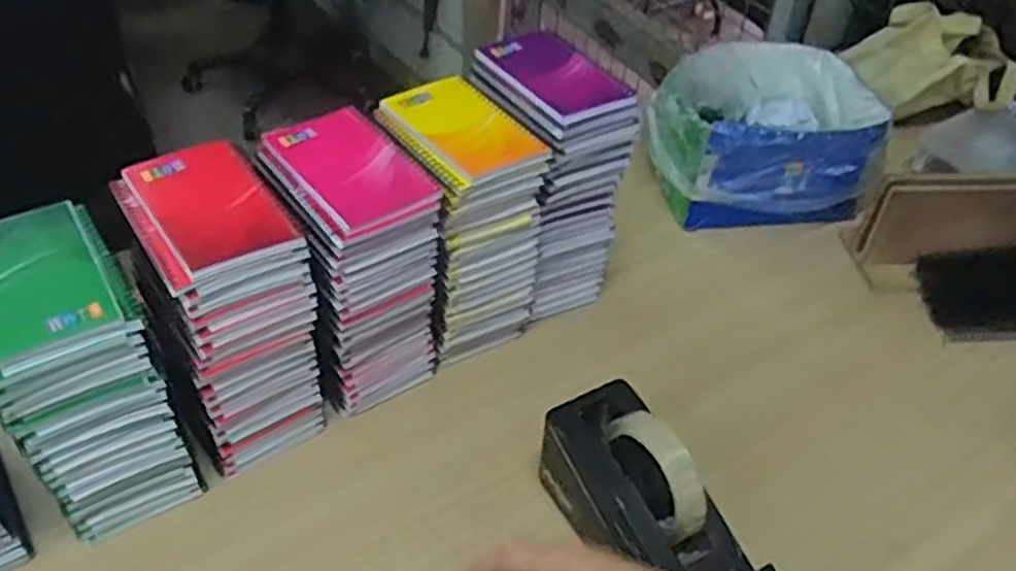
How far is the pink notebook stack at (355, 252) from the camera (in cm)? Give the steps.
Edges: (327, 113), (420, 383)
Real size: about 24.7 cm
Size in pixels = sqrt((420 - 327)^2 + (383 - 113)^2) = 286 px
Focal length: about 810 px
Depth = focal length * real size / size in pixels = 810 * 24.7 / 286 = 70.0 cm
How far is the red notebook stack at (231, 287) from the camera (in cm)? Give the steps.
Edges: (182, 148), (287, 448)
Real size: about 25.0 cm
Size in pixels = sqrt((287 - 182)^2 + (448 - 148)^2) = 318 px
Depth = focal length * real size / size in pixels = 810 * 25.0 / 318 = 63.7 cm
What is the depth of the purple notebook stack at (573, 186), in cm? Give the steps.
Edges: (529, 31), (596, 298)
Real size: about 26.3 cm
Size in pixels = sqrt((596 - 529)^2 + (298 - 31)^2) = 275 px
Depth = focal length * real size / size in pixels = 810 * 26.3 / 275 = 77.5 cm
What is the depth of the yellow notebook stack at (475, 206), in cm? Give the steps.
Edges: (445, 77), (516, 337)
Real size: about 25.0 cm
Size in pixels = sqrt((516 - 445)^2 + (337 - 77)^2) = 270 px
Depth = focal length * real size / size in pixels = 810 * 25.0 / 270 = 75.0 cm
